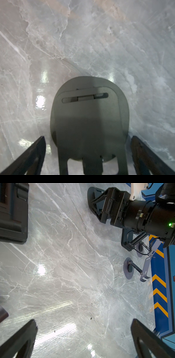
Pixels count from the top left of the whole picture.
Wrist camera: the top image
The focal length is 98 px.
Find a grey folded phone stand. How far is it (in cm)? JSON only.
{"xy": [88, 113], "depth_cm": 9.0}
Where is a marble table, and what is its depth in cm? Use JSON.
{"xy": [163, 75], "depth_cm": 10.8}
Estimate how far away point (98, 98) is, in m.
0.090
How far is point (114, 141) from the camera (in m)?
0.087
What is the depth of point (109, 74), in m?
0.112
